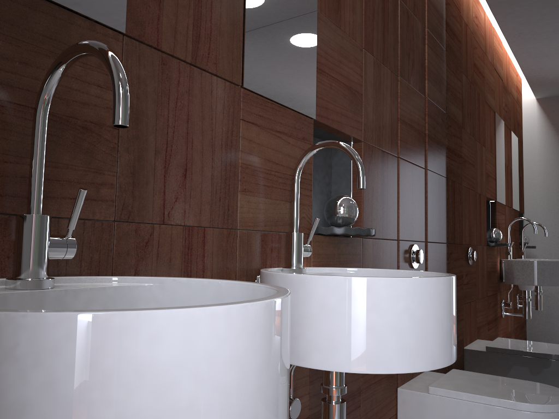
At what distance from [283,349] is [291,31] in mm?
975

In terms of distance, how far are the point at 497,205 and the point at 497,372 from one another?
0.75 meters

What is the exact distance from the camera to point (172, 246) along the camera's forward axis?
899 millimetres

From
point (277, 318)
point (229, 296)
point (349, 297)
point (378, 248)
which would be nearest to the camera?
point (277, 318)

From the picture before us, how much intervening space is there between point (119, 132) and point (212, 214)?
0.86 ft

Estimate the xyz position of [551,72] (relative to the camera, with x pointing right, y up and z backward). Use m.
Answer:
(1.19, 0.60, -2.13)

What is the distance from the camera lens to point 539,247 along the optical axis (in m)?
2.10

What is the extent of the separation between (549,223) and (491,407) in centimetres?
90

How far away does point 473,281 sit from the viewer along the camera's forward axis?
2.25 meters

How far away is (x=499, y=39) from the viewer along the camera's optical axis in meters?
2.26

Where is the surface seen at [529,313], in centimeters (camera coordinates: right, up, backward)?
(109, -45, -210)

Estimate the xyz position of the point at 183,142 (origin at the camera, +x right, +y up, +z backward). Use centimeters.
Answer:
(-18, 13, -93)

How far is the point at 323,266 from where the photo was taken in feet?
4.47

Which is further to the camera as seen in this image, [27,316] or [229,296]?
[229,296]

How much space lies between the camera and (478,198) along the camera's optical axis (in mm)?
2261

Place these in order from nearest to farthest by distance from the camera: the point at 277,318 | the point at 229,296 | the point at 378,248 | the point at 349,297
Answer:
the point at 277,318 < the point at 229,296 < the point at 349,297 < the point at 378,248

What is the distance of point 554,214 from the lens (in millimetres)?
2081

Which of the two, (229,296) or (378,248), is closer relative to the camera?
(229,296)

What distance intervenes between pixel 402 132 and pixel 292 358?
4.05 feet

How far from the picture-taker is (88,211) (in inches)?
29.8

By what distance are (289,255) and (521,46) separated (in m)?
1.74

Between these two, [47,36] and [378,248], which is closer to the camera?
[47,36]

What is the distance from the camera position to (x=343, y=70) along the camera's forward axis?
4.92 feet
